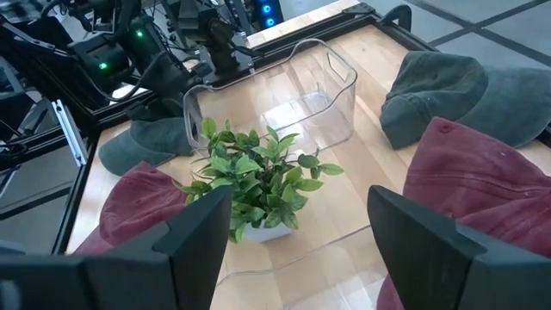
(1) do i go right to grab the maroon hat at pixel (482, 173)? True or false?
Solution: True.
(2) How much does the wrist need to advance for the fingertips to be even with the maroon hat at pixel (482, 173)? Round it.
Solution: 7 cm.
